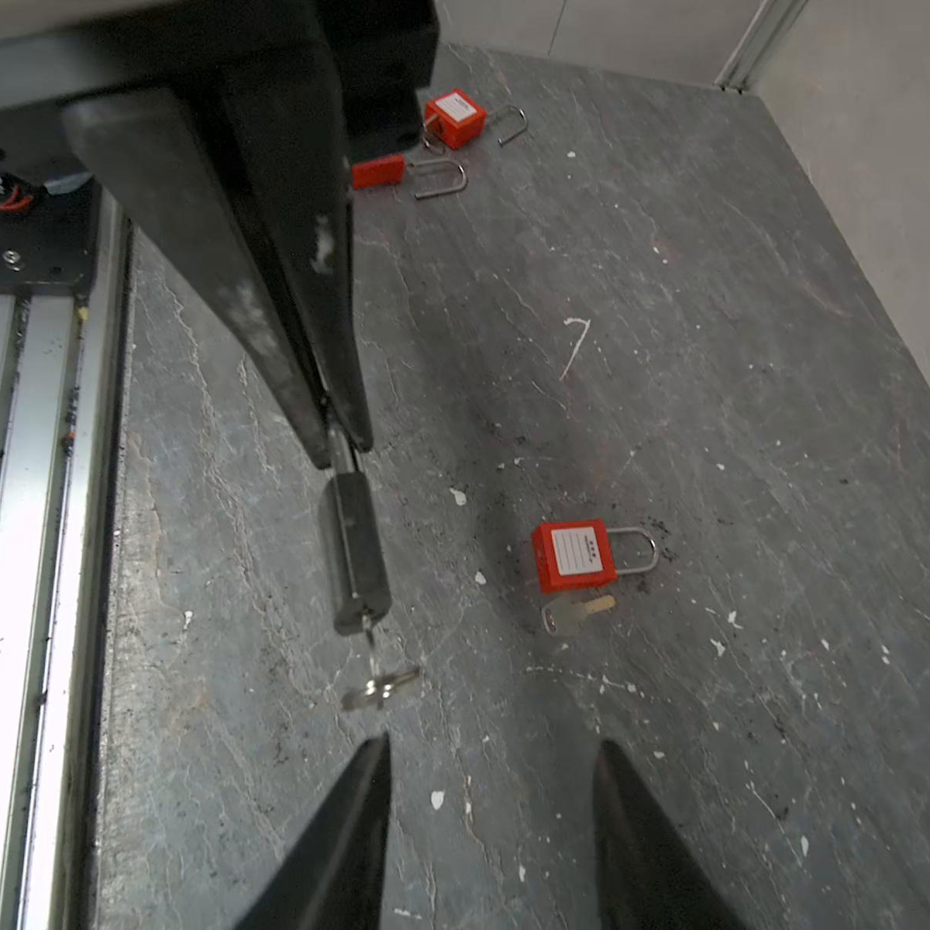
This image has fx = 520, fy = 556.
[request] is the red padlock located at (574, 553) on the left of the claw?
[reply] No.
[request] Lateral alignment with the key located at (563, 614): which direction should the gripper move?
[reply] Right.
